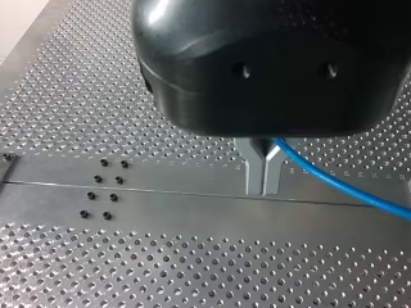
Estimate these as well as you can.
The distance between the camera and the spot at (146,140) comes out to 0.618 m.
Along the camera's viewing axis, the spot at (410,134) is 0.608 m out.
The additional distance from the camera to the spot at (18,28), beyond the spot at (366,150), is 0.284 m.
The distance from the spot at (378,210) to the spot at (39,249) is 0.442 m.
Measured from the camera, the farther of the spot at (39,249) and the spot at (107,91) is the spot at (107,91).
